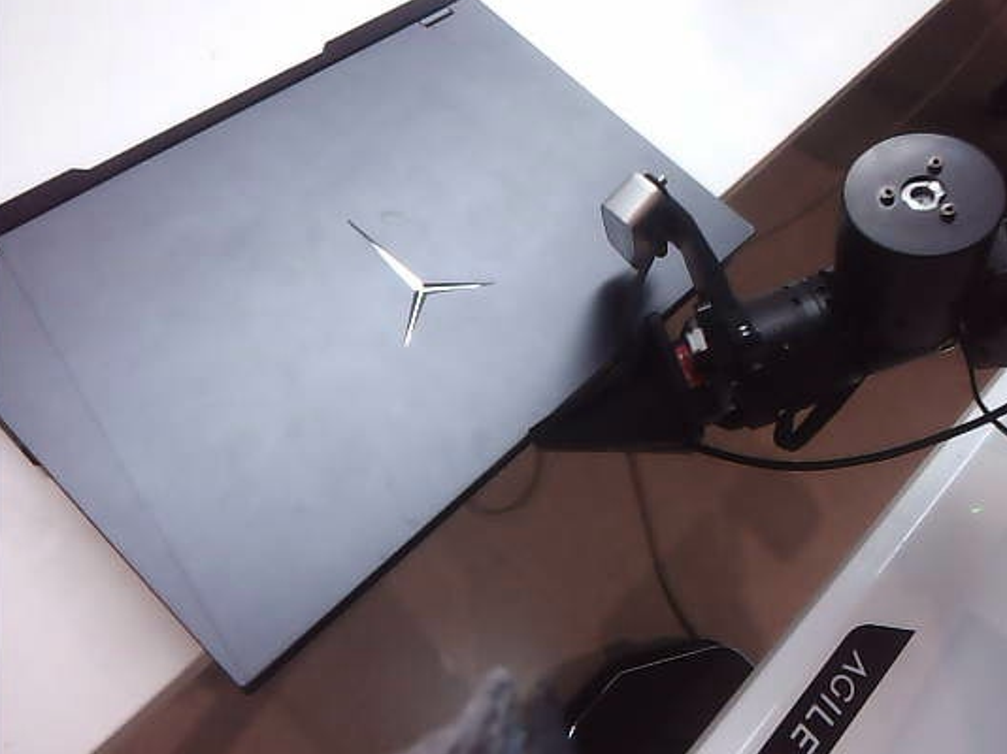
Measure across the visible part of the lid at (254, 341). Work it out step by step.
True span ~ 37.1 cm
Endpoints: (75, 502), (558, 69)
Apparent span = sqrt((558 - 75)**2 + (502 - 69)**2) = 649 px
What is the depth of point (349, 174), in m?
0.483
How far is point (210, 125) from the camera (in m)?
0.469
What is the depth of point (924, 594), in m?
0.485
